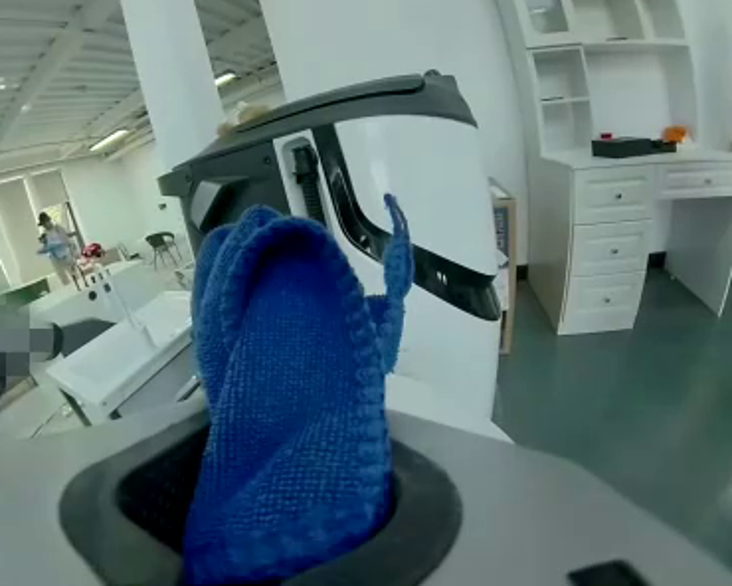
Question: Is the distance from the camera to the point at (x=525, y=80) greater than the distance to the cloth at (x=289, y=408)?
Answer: yes

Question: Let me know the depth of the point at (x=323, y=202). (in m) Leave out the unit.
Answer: 0.503

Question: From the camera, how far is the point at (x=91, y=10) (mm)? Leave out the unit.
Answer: 916

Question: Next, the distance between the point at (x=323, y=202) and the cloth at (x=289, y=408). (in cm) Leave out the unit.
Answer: 47.1

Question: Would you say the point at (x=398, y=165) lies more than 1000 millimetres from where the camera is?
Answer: no

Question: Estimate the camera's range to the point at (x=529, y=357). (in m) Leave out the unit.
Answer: 1.353

